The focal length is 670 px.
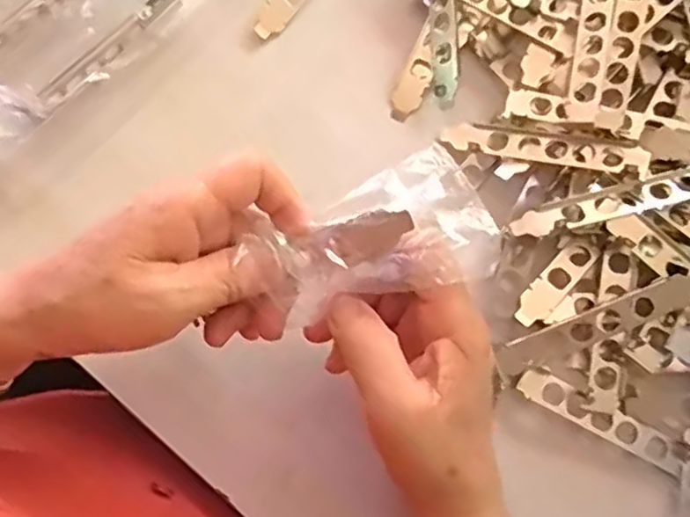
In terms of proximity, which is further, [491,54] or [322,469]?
[491,54]

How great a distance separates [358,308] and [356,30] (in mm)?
206

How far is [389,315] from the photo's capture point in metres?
0.352

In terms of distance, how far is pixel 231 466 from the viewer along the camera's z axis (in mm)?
384

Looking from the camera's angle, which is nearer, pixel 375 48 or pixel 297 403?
pixel 297 403

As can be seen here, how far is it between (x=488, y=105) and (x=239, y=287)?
21.4cm

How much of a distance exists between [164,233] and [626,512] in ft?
0.965

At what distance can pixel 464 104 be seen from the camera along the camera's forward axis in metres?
0.427

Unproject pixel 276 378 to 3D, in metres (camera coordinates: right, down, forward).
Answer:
(-0.040, 0.071, 0.393)

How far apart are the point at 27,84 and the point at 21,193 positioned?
6.7 centimetres

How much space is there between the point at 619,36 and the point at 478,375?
0.226 meters

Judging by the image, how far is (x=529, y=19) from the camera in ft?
1.357

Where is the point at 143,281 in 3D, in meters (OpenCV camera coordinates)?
(-0.085, 0.010, 0.282)

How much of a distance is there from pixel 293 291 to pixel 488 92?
19.6 cm

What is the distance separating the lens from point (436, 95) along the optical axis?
0.425m

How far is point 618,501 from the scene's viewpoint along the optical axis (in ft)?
1.234

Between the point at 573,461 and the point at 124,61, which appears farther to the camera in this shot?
the point at 124,61

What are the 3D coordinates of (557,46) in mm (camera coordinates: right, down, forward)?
(129, -129, 406)

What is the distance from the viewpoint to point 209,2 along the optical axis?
430 millimetres

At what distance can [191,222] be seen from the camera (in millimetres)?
294

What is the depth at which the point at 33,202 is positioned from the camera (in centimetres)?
42.2
